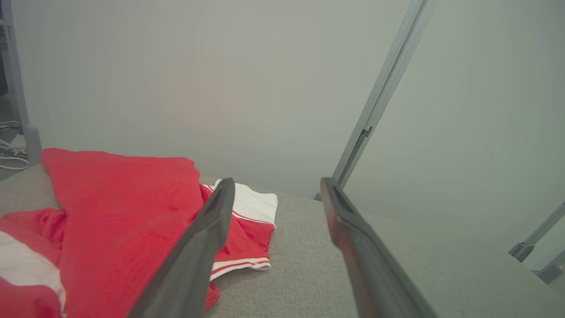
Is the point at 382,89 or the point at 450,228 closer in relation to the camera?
the point at 382,89

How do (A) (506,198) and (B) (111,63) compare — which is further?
(A) (506,198)

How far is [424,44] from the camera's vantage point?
589 millimetres

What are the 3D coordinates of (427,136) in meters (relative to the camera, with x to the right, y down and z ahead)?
(0.480, -0.106, 0.711)

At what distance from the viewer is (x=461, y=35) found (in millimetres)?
580

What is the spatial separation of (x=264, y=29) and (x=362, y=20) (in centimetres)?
25.4

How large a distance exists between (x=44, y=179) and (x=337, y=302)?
1.405 ft

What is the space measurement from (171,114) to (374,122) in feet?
1.996

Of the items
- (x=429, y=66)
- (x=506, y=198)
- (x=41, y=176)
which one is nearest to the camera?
(x=41, y=176)

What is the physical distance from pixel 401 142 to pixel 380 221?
366mm

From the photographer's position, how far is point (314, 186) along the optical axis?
0.760m

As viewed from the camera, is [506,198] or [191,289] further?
[506,198]

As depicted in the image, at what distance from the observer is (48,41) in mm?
500

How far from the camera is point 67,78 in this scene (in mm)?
543

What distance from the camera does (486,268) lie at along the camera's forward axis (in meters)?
0.435

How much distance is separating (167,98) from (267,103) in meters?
0.275

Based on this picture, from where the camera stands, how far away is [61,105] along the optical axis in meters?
0.571

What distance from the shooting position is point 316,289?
9.94 inches

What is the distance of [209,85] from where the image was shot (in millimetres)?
586

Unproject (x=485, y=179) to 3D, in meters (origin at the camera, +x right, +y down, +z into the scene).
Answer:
(0.772, 0.042, 0.796)

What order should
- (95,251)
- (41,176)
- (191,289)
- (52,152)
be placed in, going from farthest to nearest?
(52,152)
(41,176)
(95,251)
(191,289)

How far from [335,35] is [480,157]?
0.678m

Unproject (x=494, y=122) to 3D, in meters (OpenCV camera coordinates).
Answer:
(0.708, -0.155, 0.696)
